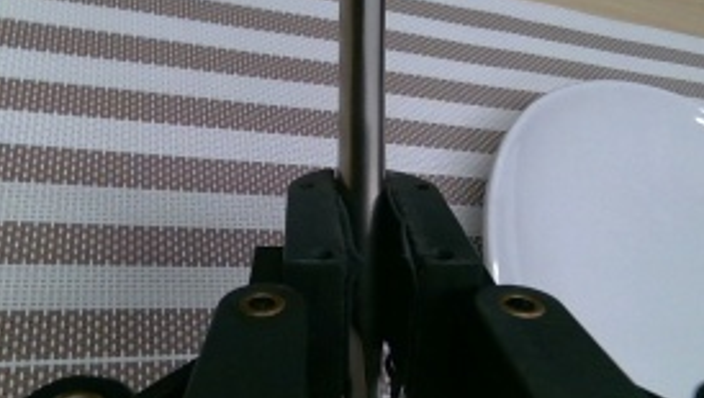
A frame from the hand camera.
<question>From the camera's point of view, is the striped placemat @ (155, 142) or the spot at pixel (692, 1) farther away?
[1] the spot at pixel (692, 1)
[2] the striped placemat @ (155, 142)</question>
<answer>1</answer>
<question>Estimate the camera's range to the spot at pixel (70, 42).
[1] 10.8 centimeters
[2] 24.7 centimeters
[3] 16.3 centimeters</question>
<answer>3</answer>
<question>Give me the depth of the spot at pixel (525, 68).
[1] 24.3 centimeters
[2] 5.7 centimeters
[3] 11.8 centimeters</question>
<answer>1</answer>
